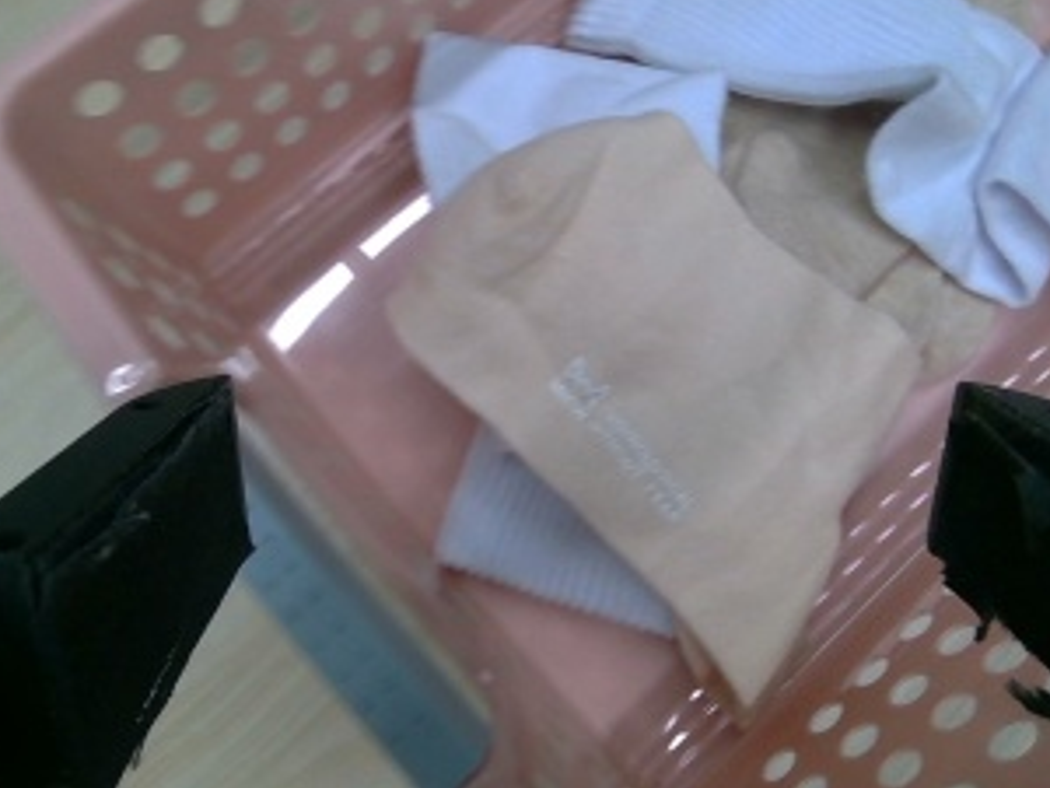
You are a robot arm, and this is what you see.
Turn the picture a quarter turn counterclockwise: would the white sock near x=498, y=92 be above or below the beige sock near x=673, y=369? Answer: Below.
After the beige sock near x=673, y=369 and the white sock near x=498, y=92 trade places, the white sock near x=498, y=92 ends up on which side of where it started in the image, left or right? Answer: Right.
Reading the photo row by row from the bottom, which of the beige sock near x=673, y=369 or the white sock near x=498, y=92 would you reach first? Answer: The beige sock.
